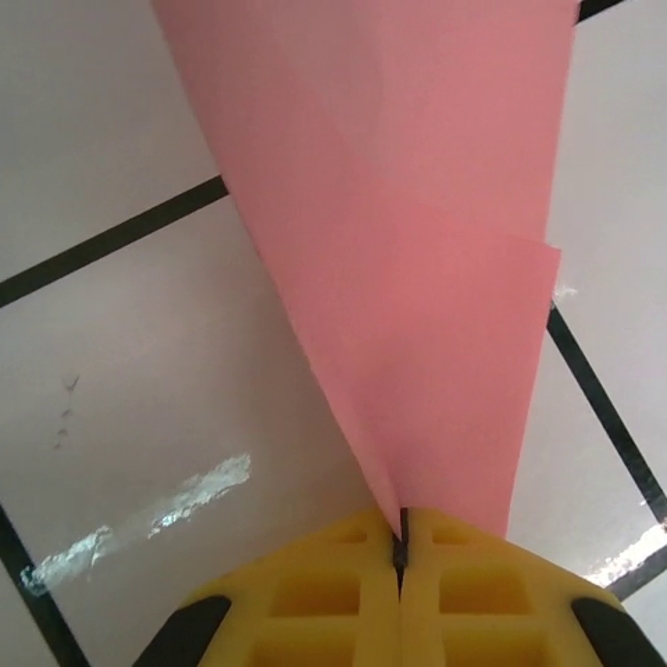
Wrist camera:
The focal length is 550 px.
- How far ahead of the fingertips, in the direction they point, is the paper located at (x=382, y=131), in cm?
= 3.6
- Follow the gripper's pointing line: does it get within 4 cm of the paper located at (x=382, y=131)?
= no
